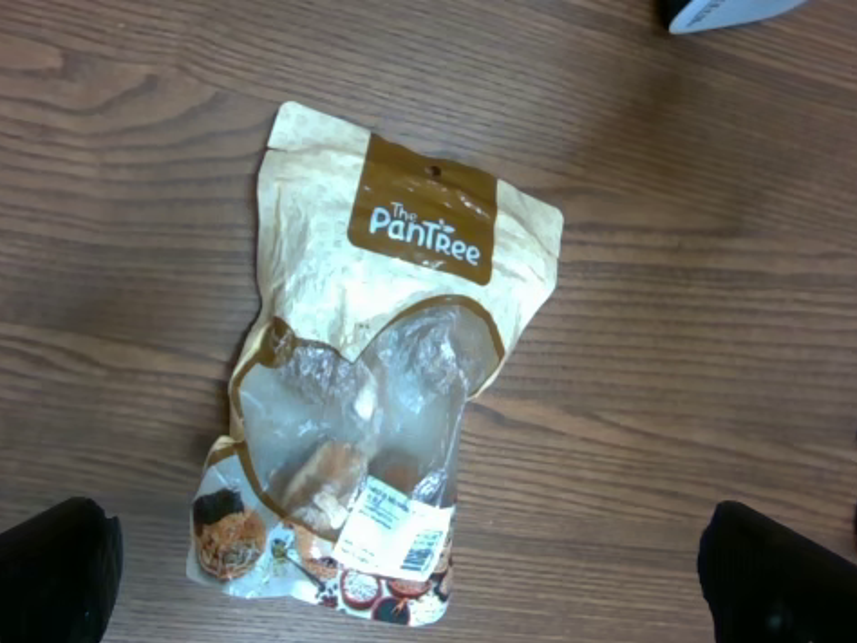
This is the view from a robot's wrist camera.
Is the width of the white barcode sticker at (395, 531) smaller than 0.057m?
yep
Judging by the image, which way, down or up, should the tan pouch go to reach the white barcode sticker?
down
